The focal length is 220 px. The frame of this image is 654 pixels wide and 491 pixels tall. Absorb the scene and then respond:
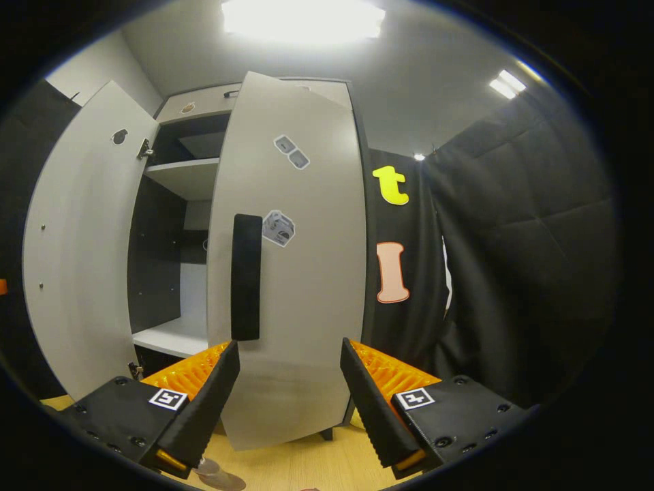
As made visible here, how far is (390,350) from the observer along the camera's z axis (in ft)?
2.86

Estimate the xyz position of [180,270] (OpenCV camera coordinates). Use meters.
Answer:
(-0.488, 0.095, 0.601)

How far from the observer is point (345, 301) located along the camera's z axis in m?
0.36

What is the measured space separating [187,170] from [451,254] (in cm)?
109.7

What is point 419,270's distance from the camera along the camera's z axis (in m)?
0.96

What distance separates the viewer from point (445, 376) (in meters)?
0.74

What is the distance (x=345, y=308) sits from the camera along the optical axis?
358 millimetres

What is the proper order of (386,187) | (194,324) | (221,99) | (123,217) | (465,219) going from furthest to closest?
(386,187) → (465,219) → (194,324) → (221,99) → (123,217)

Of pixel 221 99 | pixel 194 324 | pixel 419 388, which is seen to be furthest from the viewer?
pixel 194 324

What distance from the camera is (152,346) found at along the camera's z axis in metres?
0.31

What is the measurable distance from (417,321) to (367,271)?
0.73 metres

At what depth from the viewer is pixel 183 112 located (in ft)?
1.22

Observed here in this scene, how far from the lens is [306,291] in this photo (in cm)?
33.7

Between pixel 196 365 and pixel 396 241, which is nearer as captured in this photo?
pixel 196 365

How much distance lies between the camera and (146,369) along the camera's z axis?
32.5 centimetres

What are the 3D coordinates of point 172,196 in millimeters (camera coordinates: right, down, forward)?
(-475, -183, 537)

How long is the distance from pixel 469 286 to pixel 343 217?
2.548ft

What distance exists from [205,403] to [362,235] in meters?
0.36

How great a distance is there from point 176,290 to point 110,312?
12.33 inches

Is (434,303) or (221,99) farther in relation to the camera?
(434,303)

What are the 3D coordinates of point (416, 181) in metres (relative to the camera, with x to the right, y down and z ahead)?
(0.523, -0.404, 1.117)

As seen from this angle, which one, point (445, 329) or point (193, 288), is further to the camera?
point (445, 329)

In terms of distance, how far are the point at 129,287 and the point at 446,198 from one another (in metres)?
1.29
